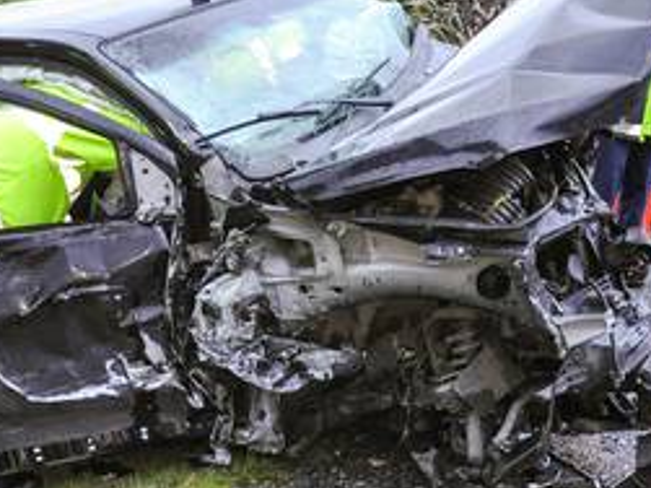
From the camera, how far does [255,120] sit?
403 centimetres

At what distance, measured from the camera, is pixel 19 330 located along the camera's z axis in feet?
13.0

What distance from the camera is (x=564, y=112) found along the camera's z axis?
10.9 feet

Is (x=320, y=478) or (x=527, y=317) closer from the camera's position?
(x=527, y=317)

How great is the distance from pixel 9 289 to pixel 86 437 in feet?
1.76

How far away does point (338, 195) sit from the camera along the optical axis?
3379 millimetres

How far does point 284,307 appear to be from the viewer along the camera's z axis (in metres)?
3.63

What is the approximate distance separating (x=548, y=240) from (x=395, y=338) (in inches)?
22.2

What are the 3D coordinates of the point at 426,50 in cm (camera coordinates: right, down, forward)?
(43, -83, 525)

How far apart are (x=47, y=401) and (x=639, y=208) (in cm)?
382

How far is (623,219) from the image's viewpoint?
6720mm

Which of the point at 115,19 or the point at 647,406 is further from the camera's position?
the point at 115,19

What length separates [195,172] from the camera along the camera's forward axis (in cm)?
377

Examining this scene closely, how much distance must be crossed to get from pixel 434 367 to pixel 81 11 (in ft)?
6.22

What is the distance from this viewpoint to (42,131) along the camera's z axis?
4.04m

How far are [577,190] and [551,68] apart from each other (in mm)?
505

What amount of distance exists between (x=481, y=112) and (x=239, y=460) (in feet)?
5.10

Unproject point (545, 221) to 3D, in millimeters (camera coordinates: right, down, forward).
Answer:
(625, -63, 3482)

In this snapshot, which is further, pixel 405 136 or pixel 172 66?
pixel 172 66

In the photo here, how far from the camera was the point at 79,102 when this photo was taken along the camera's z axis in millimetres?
4010

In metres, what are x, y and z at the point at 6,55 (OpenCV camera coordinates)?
(-1.10, -0.65, 4.23)
